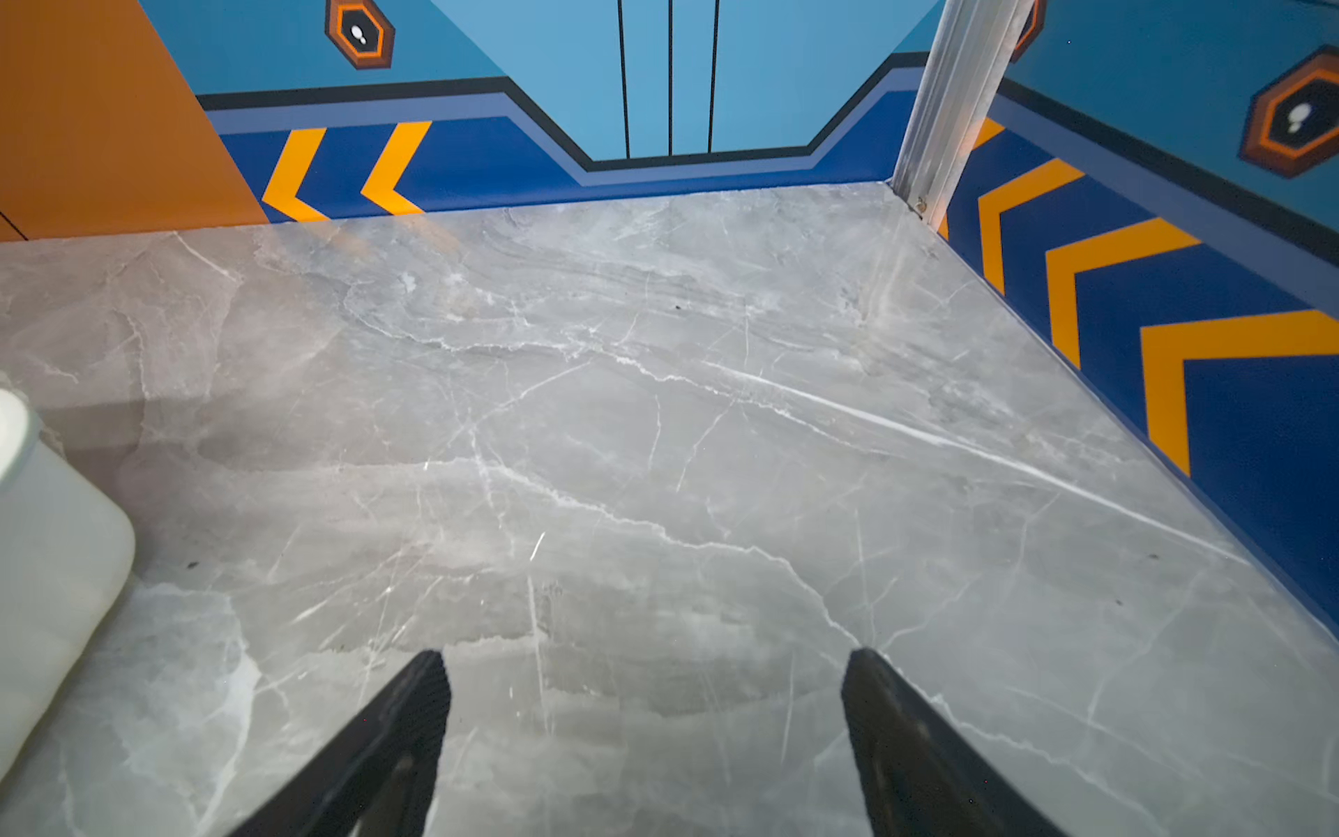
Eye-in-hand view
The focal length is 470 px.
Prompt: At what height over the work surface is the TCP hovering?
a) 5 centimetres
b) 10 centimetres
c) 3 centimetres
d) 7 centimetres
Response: d

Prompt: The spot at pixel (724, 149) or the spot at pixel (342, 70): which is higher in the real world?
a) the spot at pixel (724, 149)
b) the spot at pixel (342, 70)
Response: b

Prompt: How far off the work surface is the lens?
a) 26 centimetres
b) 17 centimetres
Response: b

